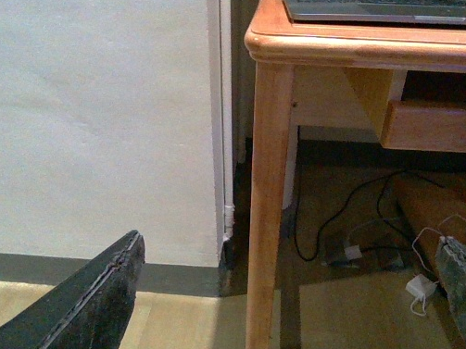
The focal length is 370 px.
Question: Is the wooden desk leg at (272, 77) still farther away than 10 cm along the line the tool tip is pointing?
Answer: yes

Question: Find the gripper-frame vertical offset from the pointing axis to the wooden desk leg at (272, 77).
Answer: down: 3.3 cm

